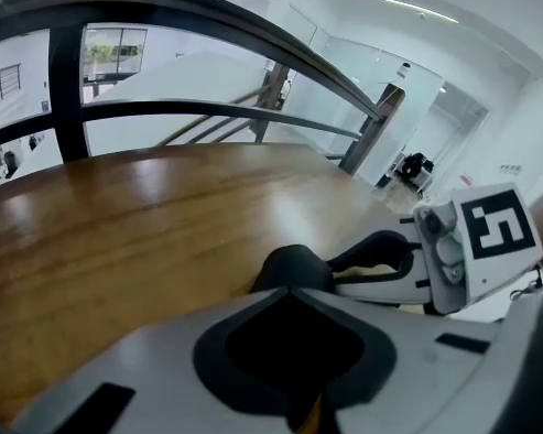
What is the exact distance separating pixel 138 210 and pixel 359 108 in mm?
1032

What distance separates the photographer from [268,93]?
186.0cm

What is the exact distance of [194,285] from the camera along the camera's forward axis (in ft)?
0.467

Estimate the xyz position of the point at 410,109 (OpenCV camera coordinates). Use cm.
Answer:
(248.4, -192.8, 207.0)

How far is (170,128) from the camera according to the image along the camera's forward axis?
4.862 ft

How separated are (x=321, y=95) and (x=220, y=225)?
13.137 feet

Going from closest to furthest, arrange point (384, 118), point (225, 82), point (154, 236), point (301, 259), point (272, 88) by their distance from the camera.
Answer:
point (301, 259)
point (154, 236)
point (384, 118)
point (225, 82)
point (272, 88)

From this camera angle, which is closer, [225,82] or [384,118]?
[384,118]

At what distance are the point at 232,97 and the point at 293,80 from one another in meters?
2.530

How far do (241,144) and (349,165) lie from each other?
117.3 cm

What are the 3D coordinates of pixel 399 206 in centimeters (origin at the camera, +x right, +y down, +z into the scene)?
(238.2, -17.0, 260.8)

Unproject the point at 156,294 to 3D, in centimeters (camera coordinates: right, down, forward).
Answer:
(-10.0, 6.8, 12.5)

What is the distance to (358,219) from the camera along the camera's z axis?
31.6cm

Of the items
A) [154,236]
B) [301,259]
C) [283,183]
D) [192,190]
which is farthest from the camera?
[283,183]

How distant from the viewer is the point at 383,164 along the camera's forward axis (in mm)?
2727

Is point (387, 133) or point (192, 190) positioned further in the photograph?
point (387, 133)

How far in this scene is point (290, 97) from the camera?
3.418 metres

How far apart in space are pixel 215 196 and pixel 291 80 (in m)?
4.427

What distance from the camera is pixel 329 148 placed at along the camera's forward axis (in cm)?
339.1

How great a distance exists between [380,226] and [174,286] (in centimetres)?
20.7

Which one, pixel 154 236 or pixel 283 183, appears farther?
pixel 283 183

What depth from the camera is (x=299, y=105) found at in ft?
11.054

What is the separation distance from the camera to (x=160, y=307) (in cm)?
11.9
